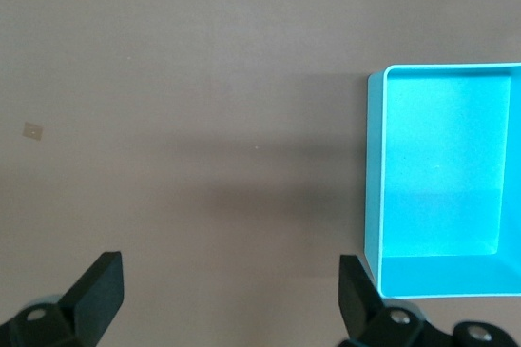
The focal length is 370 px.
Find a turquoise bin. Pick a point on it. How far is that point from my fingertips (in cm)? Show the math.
Where the fingertips would meet: pixel (234, 263), depth: about 16.4 cm
Turquoise bin: pixel (464, 137), depth: about 57.7 cm
Forward = object depth - fingertip depth = 57.7 - 16.4 = 41.3 cm
Right of the fingertips: about 33.5 cm
Down from the fingertips: about -4.8 cm
Total distance = sqrt(forward^2 + right^2 + down^2) = sqrt(41.3^2 + 33.5^2 + (-4.8)^2) = 53.4 cm
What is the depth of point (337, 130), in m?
0.576
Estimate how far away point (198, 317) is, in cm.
61.9
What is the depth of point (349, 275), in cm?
13.1
